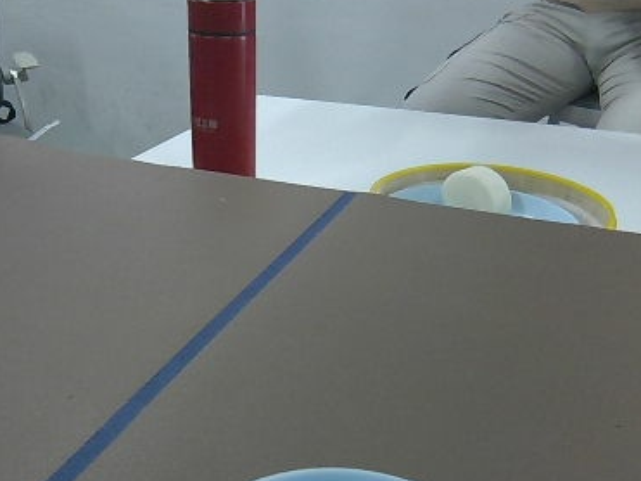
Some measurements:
1. Figure out whether the point at 196,211 or the point at 463,137 is nearer the camera. Format: JSON
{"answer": "point at 196,211"}
2. In terms of distance from the camera, does the point at 73,196 exceed the point at 431,289? Format: JSON
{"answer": true}
3. Based on this photo, what's the distance between the point at 462,92 and the point at 431,289? Use mm. Format: JSON
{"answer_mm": 1024}
4. How far does the camera sit from the point at 503,32? Use mm. Format: JSON
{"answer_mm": 1534}
5. Where along the depth axis is the point at 595,30, counting from the camera? Use mm. Format: JSON
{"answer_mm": 1493}
6. What depth does the camera see the point at 462,92 at? Use mm. Format: JSON
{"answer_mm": 1450}
